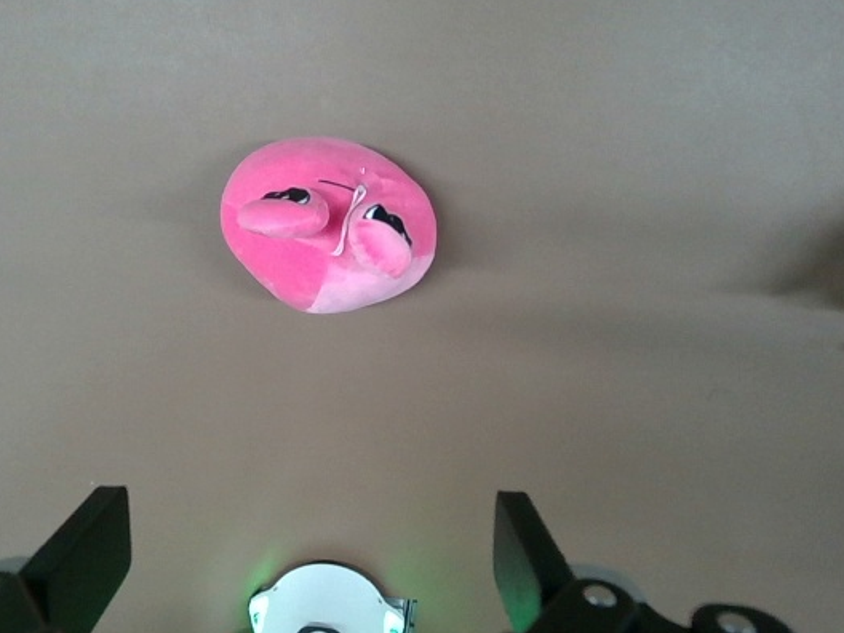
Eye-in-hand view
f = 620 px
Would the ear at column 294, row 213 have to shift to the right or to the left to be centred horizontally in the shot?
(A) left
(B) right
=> B
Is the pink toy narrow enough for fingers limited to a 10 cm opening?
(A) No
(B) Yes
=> A
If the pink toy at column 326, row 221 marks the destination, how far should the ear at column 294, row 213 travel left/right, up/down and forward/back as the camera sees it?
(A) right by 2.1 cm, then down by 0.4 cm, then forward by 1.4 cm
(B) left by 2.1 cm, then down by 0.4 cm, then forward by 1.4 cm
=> A
